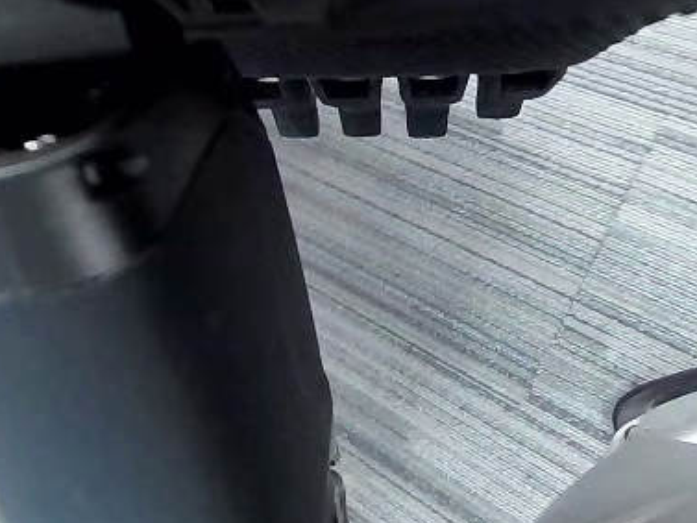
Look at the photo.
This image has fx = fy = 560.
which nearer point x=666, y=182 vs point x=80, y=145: point x=80, y=145
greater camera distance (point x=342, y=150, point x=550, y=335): point x=342, y=150
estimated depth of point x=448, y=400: 60 centimeters
